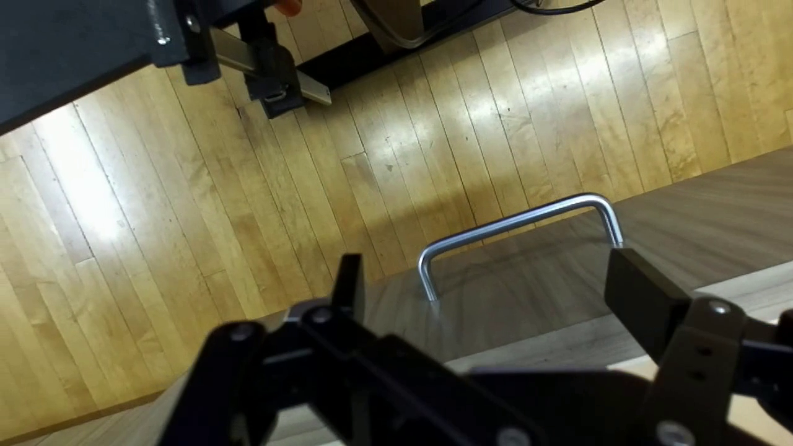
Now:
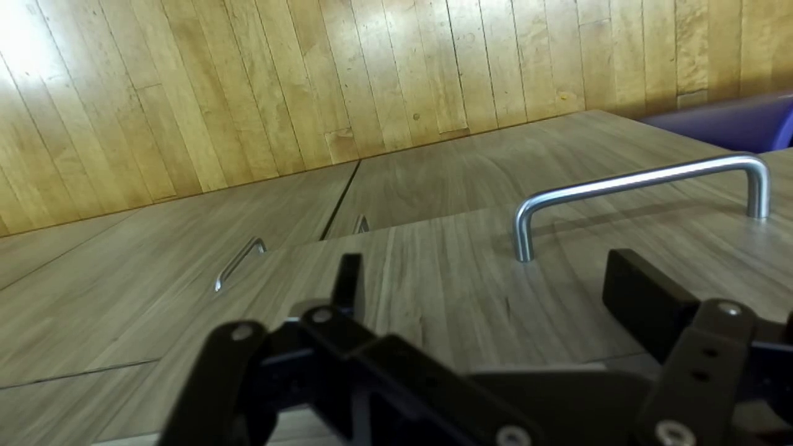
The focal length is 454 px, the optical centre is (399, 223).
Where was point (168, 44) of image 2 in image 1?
[229, 238]
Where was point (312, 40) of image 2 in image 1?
[348, 221]
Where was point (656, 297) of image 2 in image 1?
on the gripper
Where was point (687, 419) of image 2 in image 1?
on the gripper
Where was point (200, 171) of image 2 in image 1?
hidden
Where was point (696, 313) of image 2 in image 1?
on the gripper
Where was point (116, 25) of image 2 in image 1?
[187, 228]
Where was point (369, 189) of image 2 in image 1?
hidden
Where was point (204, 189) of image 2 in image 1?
hidden
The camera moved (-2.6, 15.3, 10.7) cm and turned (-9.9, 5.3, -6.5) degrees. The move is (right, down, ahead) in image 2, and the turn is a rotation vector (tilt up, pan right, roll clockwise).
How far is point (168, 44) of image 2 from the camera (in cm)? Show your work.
Match in image 1: (229, 238)
Lens distortion: small
Without the rotation = (229, 238) rotated by (9.9, -5.3, 6.5) degrees = (181, 135)
Shift in y = 135 − 44 = 91 px
Pixels from centre = 135 − 223 = -88 px
Depth = (focal length × move down − pixels from centre × move ahead) ÷ shift = (454 × 15.3 − (-88) × 10.7) ÷ 91 = (6946.2 − (-941.6)) ÷ 91 = 7887.8 ÷ 91 = 86.7 cm
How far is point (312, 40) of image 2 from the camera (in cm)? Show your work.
Match in image 1: (348, 221)
Lens distortion: small
Without the rotation = (348, 221) rotated by (9.9, -5.3, 6.5) degrees = (309, 133)
Shift in y = 133 − 40 = 93 px
Pixels from centre = 133 − 223 = -90 px
Depth = (focal length × move down − pixels from centre × move ahead) ÷ shift = (454 × 15.3 − (-90) × 10.7) ÷ 93 = (6946.2 − (-963)) ÷ 93 = 7909.2 ÷ 93 = 85.0 cm
